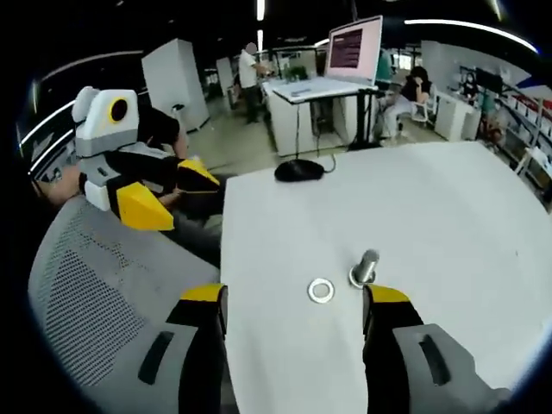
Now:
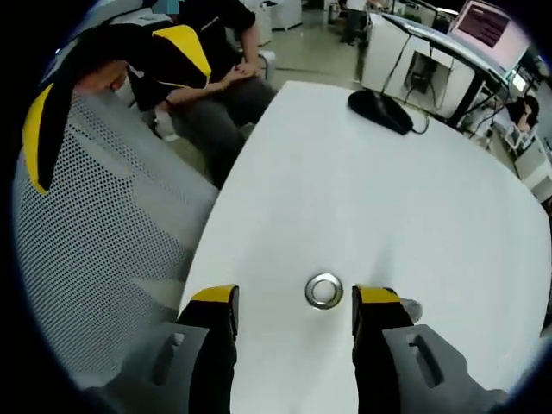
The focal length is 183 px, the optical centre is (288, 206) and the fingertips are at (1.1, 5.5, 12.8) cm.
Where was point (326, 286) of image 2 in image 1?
[321, 287]
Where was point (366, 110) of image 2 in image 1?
[289, 177]
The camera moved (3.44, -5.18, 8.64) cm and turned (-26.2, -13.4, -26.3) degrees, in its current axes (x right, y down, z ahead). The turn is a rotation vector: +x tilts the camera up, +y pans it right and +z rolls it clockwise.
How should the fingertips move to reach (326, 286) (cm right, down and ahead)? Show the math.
Match in image 1: (321, 287)
Lens distortion: small
Without the rotation = (321, 287) rotated by (26.2, 13.4, 26.3) degrees = (341, 218)
Parallax in y = 218 - 286 = -68 px
Pixels from centre = 218 - 206 = 12 px
Depth = (focal length × move down - pixels from centre × move ahead) / parallax = (183 × (-5.18) - 12 × 8.64) / (-68) = (-947.94 - 103.68) / (-68) = -1051.62 / (-68) = 15.5 cm
Right of the camera ≈ 3.5 cm
Down from the camera ≈ 7.4 cm
Offset = (right, down, depth) - fingertips = (3.5, 7.4, 15.5) - (1.1, 5.5, 12.8) = (2.4, 1.9, 2.7) cm
Between the fingers? no
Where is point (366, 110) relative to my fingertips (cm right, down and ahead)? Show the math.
Match in image 1: (289, 177)
Lens distortion: too large to triangulate
Depth ≈ 23.6 cm
Right of the camera ≈ 12.0 cm
Down from the camera ≈ -14.8 cm
Offset = (right, down, depth) - fingertips = (12.0, -14.8, 23.6) - (1.1, 5.5, 12.8) = (10.9, -20.3, 10.8) cm
Between the fingers? no
